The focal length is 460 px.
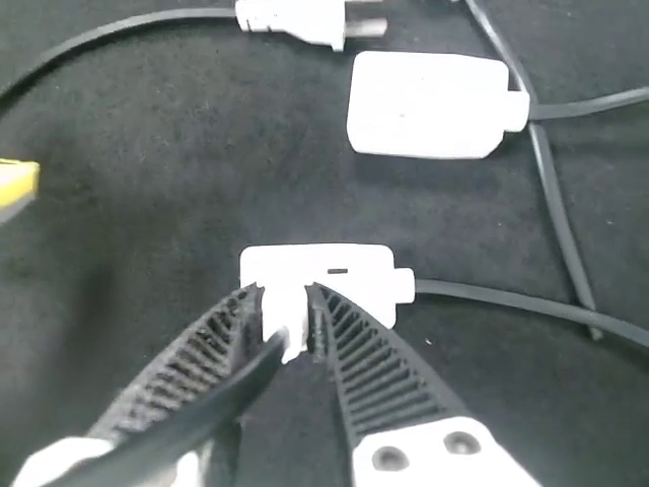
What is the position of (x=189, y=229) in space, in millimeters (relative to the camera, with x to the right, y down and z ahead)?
(-49, -2, 174)

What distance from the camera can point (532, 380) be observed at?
0.157 m

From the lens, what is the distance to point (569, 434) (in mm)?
155

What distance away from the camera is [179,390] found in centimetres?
8.9

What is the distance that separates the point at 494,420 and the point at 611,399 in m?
0.039

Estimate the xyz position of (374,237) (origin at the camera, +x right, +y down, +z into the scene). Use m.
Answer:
(0.020, 0.001, 0.167)

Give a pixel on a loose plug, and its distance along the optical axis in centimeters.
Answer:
(305, 16), 16.1 centimeters

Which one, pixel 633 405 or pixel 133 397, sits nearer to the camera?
pixel 133 397

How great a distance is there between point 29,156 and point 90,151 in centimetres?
2.6

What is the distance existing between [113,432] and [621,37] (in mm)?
196

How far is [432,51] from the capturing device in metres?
0.170

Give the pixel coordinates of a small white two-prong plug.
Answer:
[292, 336]

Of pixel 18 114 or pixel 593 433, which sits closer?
pixel 593 433

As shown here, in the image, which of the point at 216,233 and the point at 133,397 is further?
the point at 216,233

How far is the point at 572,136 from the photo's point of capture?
16.3cm

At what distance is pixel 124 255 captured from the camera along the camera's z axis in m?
0.176

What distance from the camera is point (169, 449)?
0.072 m

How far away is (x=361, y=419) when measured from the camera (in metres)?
0.084

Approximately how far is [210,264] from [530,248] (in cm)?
11.5

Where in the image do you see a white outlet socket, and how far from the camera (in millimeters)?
(322, 275), 145 millimeters
